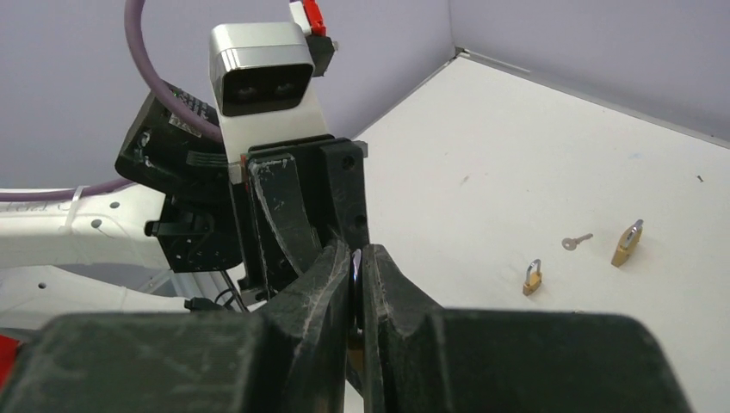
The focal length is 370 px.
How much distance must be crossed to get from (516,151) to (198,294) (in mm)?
630

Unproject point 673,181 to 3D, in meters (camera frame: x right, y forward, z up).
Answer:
(0.448, 0.528, 0.034)

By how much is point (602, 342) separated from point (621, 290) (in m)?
0.542

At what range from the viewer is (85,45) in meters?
0.498

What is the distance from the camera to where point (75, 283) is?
1.263 ft

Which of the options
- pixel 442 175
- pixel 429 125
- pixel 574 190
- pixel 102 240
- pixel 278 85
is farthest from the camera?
pixel 429 125

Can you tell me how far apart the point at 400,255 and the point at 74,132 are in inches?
20.68

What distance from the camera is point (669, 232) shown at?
48.9cm

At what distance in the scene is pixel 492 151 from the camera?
0.666m

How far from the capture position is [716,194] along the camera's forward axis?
49.9 cm

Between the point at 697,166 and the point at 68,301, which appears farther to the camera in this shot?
the point at 697,166

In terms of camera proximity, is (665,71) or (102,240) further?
(665,71)

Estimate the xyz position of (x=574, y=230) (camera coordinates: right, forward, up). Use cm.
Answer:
(30.7, 53.2, -3.7)

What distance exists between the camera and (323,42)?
18.0cm

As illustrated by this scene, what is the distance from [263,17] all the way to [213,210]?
1.525ft

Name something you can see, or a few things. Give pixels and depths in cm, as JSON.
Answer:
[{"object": "loose key", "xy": [577, 242], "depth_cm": 52.1}]

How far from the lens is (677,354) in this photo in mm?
412

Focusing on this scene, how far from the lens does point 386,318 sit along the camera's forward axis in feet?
0.243
